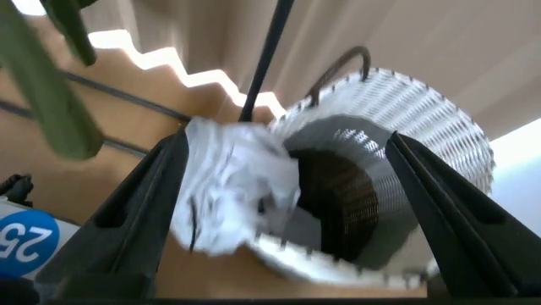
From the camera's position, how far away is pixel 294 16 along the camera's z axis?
672 mm

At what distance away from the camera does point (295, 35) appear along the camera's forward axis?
72.2 centimetres

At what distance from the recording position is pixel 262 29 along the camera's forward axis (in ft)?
2.370
